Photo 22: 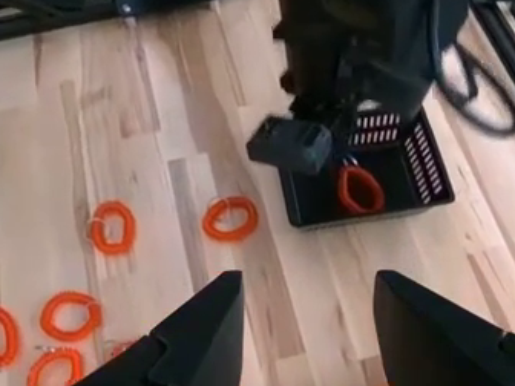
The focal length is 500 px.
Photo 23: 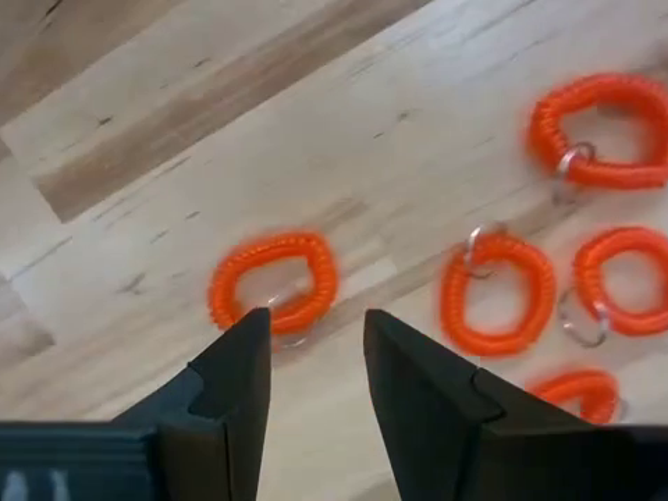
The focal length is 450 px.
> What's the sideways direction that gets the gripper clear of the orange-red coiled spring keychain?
left
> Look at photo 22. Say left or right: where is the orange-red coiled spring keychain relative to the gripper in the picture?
left
